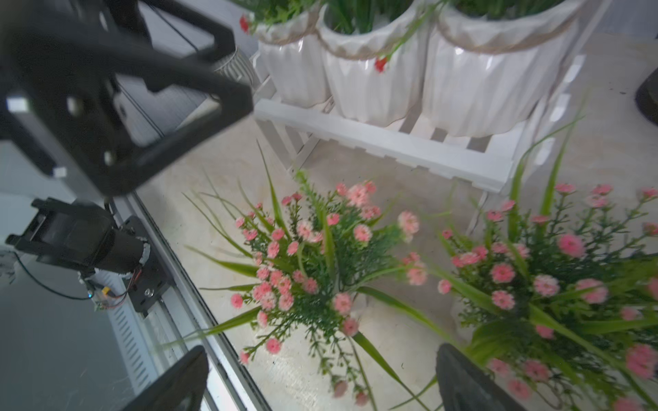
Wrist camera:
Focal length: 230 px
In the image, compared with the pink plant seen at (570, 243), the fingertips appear lower.
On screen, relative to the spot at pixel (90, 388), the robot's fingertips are higher.
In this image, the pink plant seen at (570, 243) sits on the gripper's right.
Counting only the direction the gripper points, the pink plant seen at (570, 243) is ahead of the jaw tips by 5.4 centimetres.
